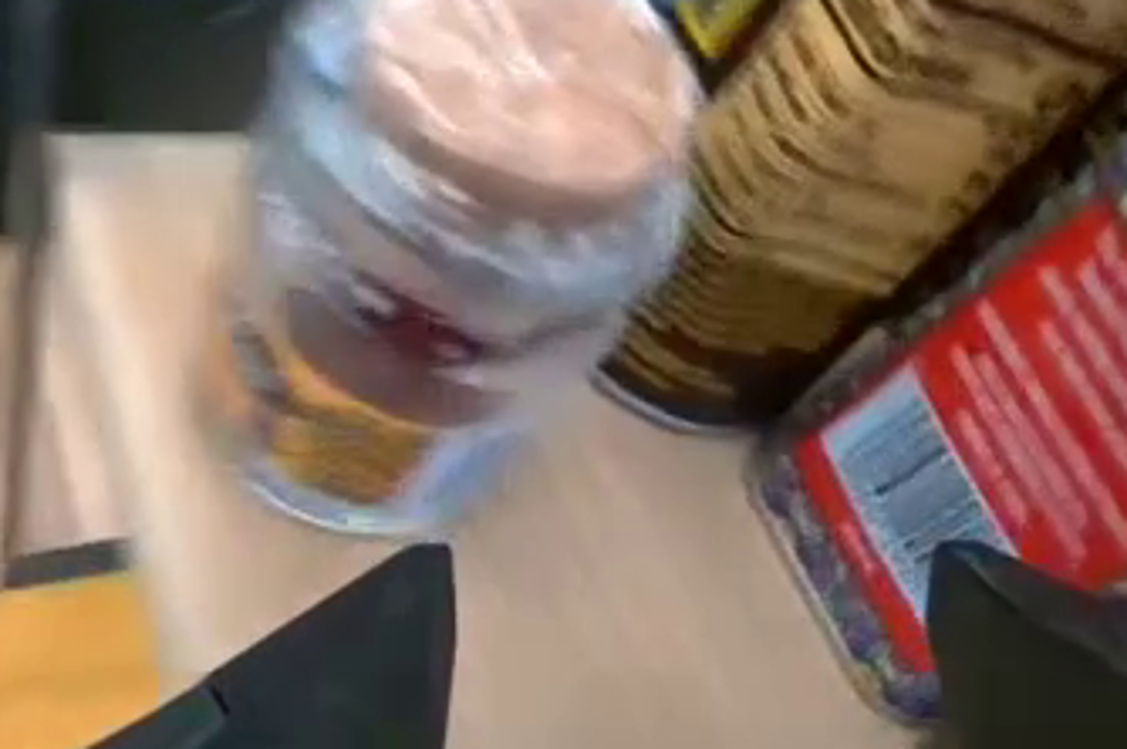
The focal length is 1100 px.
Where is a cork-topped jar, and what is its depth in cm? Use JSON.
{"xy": [460, 234], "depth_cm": 9.1}
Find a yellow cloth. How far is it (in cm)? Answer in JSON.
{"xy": [25, 679], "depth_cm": 23.1}
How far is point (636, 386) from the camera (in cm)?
15.5
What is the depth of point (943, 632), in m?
0.10
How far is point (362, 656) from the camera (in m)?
0.08
